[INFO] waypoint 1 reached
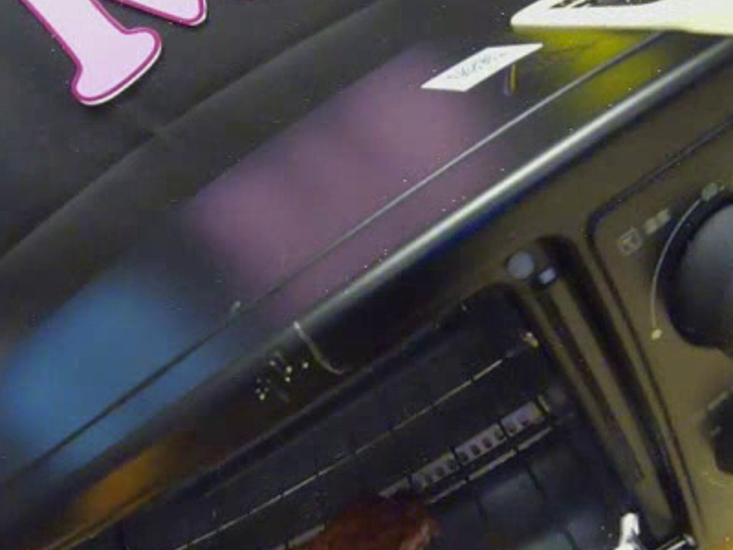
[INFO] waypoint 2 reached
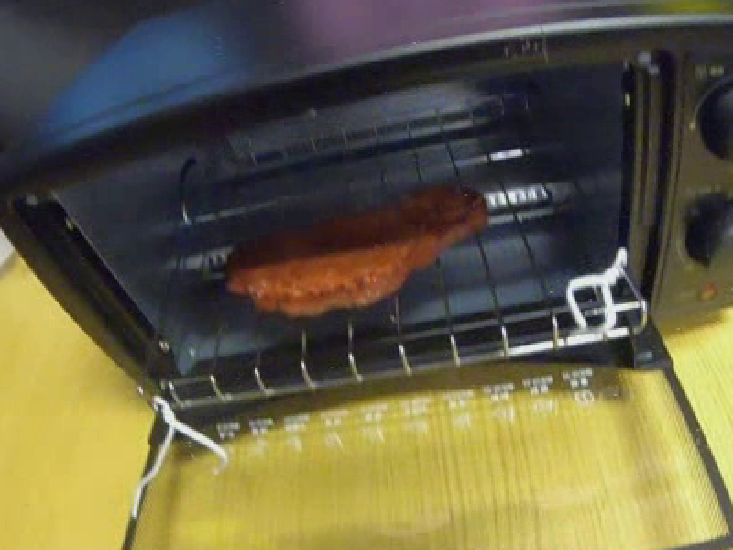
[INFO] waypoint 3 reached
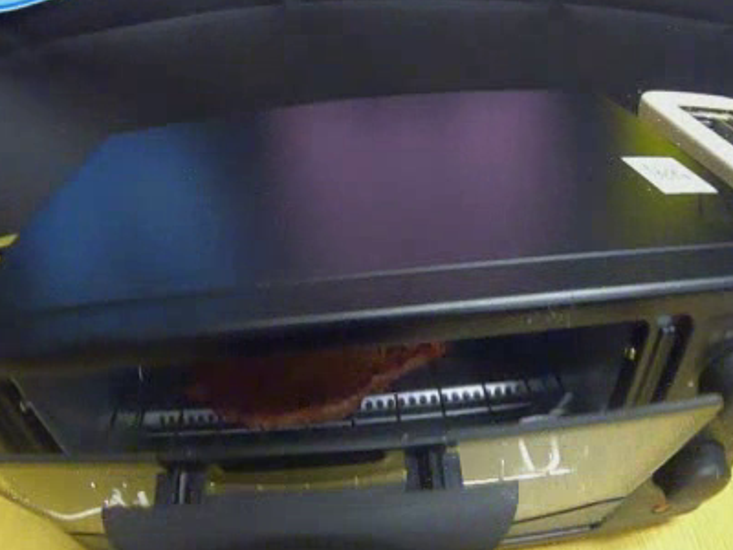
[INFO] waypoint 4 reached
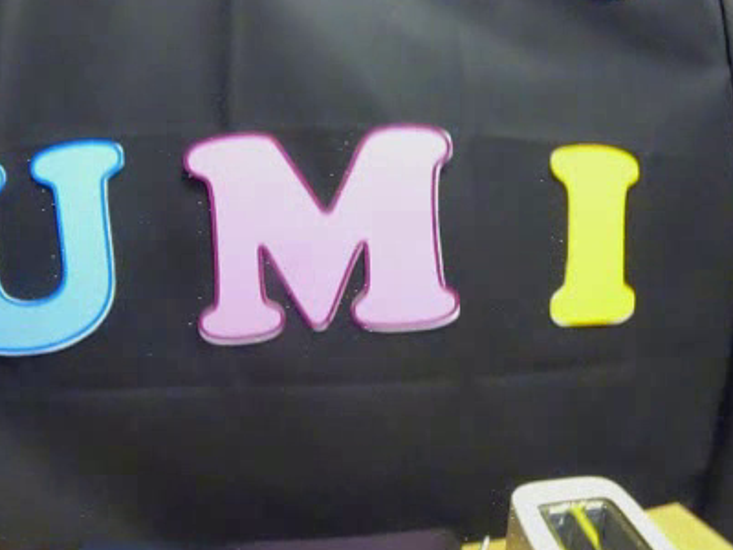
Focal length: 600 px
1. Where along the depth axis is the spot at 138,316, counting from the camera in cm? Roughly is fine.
Approximately 80 centimeters
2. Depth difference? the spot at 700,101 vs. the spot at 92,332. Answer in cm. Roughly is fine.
Approximately 18 centimeters
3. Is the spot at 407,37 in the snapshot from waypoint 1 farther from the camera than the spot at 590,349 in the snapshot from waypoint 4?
No
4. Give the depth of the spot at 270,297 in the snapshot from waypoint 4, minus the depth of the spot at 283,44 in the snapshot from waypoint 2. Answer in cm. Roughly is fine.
62 centimeters
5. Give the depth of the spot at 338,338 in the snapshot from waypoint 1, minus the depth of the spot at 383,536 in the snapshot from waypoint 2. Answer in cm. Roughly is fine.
-15 centimeters
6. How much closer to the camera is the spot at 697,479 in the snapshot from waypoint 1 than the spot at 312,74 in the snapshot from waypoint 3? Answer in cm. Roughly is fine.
58 centimeters
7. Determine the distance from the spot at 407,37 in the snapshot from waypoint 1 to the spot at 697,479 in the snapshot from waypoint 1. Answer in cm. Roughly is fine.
Approximately 64 centimeters
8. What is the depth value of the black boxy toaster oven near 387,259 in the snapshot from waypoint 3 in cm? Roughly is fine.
Approximately 18 centimeters
